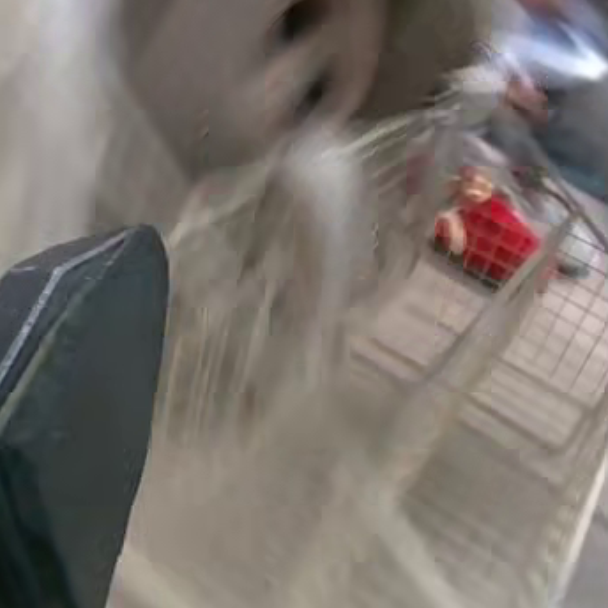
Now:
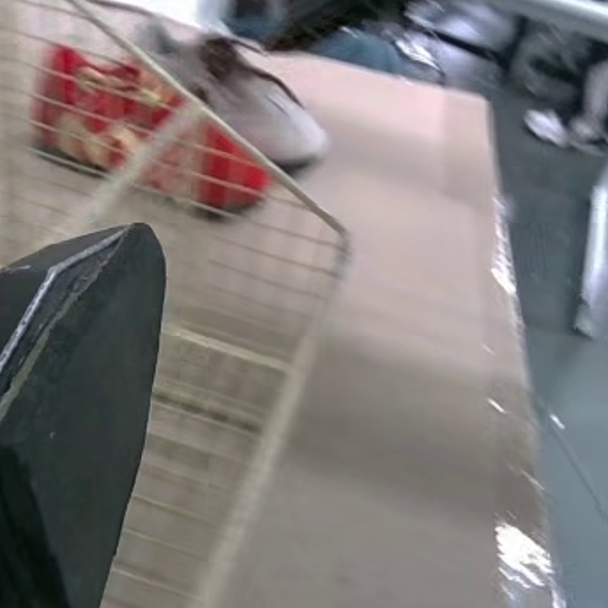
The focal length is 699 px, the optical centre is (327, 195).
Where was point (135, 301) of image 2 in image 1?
on the gripper
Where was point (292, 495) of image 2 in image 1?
[578, 483]
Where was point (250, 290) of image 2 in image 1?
[542, 344]
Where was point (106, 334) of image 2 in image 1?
on the gripper
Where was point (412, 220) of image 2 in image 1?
out of view
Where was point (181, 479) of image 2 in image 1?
[501, 447]
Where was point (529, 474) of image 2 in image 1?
out of view
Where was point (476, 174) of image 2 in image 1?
out of view
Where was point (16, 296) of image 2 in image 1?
on the gripper
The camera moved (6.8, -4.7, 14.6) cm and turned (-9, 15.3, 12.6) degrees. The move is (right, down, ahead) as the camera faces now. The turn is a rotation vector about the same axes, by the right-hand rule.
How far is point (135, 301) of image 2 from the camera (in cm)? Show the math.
Same point in image 1: it moves with the camera, so can't triangulate
Depth: about 8.8 cm
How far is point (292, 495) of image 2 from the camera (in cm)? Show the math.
Same point in image 1: (578, 483)
Lens distortion: small
Corrected for the turn = (578, 483) rotated by (9, -15.3, -12.6) degrees = (415, 313)
Shift in y = 313 - 495 = -182 px
Pixels from centre = 313 - 195 = 118 px
Depth = (focal length * move down - pixels from centre * move ahead) / shift = (699 * (-4.7) - 118 * 14.6) / (-182) = (-3285.3 - 1722.8) / (-182) = -5008.1 / (-182) = 27.5 cm
